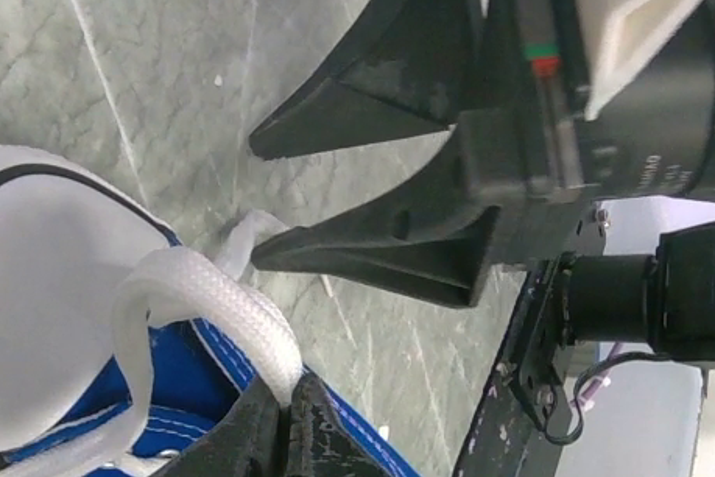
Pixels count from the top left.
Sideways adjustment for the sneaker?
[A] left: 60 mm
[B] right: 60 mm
A
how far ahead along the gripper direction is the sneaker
20 mm
